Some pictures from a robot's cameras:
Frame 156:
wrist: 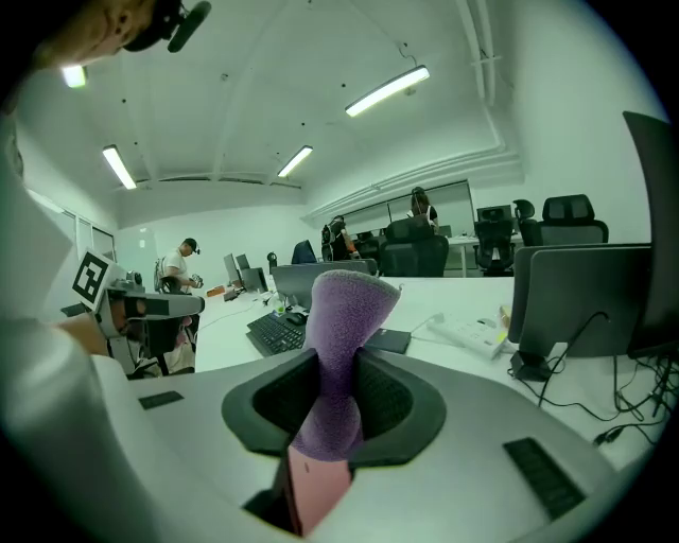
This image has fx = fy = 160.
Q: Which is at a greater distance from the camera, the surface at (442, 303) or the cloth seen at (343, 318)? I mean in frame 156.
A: surface at (442, 303)
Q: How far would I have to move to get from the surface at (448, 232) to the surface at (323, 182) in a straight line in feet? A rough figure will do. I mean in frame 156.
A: 11
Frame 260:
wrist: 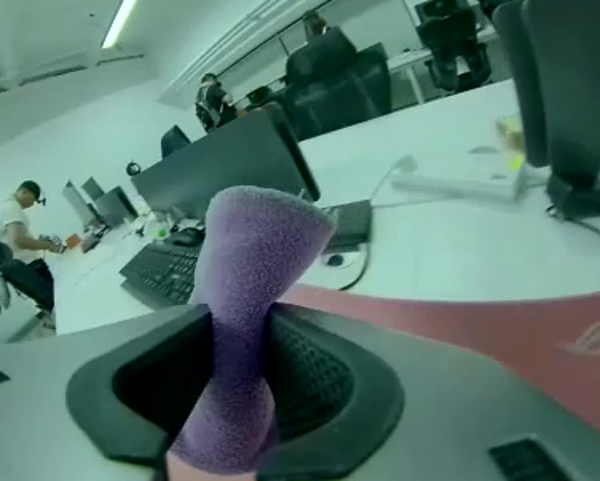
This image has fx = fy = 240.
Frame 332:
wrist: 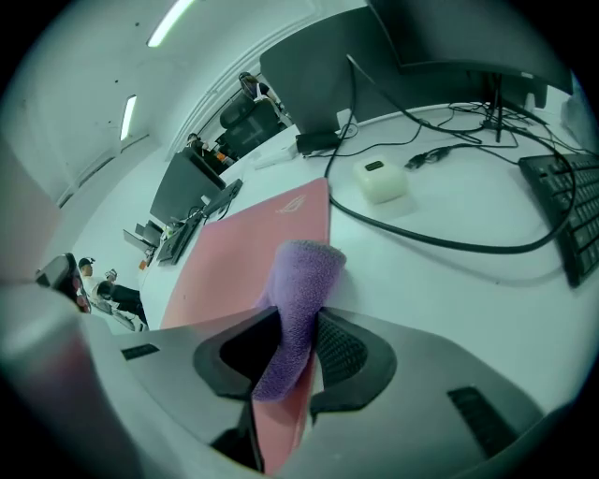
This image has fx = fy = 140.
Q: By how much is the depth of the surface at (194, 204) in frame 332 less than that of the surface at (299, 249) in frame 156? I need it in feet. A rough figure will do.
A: 5
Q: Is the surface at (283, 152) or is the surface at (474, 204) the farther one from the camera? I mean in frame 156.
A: surface at (283, 152)
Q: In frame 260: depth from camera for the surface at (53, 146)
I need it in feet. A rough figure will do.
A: 7
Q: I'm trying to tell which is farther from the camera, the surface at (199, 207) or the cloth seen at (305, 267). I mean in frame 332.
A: surface at (199, 207)
